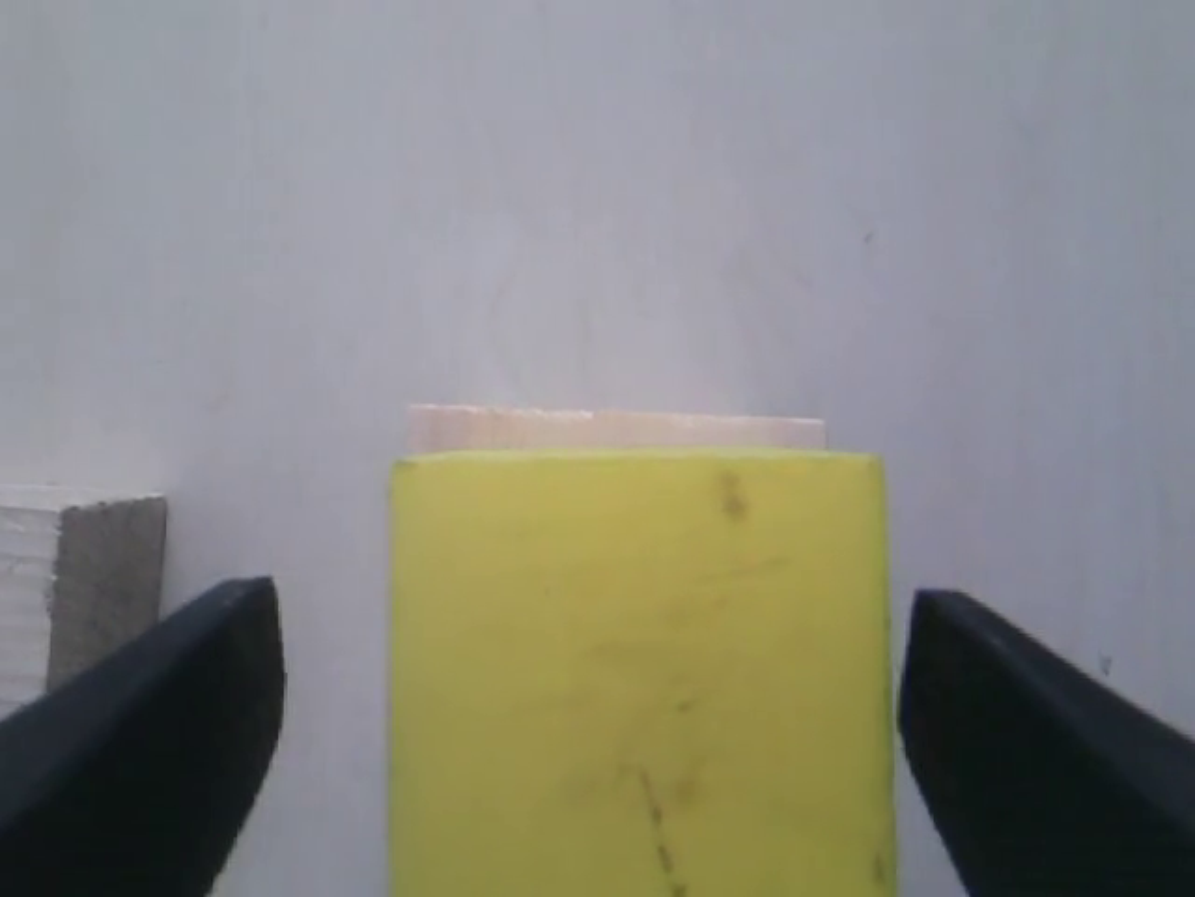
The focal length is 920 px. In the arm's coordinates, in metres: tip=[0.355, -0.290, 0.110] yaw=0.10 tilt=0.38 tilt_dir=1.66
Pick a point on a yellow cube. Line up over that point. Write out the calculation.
Yellow cube: at (635, 675)
Spot straight below the gripper: (606, 651)
Error right in the picture ≈ 0.003 m
Error up in the picture ≈ 0.001 m
Picture right, in the arm's axes = (cos(yaw), sin(yaw)) = (cos(0.10), sin(0.10)) = (0.995, 0.100)
Picture up, in the arm's axes = (-sin(yaw), cos(yaw)) = (-0.100, 0.995)
Move = error right × picture right + error up × picture up = 0.003 × (0.995, 0.100) + 0.001 × (-0.100, 0.995) = (0.003, 0.001) m
New position = tip + move = (0.355, -0.290) + (0.003, 0.001) = (0.358, -0.289) m
Length of the move = √(0.003² + 0.001²) = 0.003 m
Already lined up (within 0.02 m)? 0.003 < 0.02, so yes
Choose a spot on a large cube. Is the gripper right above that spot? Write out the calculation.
Large cube: at (617, 427)
Spot straight below the gripper: (606, 651)
Error right in the picture ≈ 0.003 m
Error up in the picture ≈ 0.030 m
Picture right, in the arm's axes = (cos(yaw), sin(yaw)) = (cos(0.10), sin(0.10)) = (0.995, 0.100)
Picture up, in the arm's axes = (-sin(yaw), cos(yaw)) = (-0.100, 0.995)
Move = error right × picture right + error up × picture up = 0.003 × (0.995, 0.100) + 0.030 × (-0.100, 0.995) = (0.000, 0.030) m
New position = tip + move = (0.355, -0.290) + (0.000, 0.030) = (0.355, -0.260) m
Length of the move = √(0.000² + 0.030²) = 0.030 m
Lined up (within 0.02 m)? 0.030 ≥ 0.02, so no
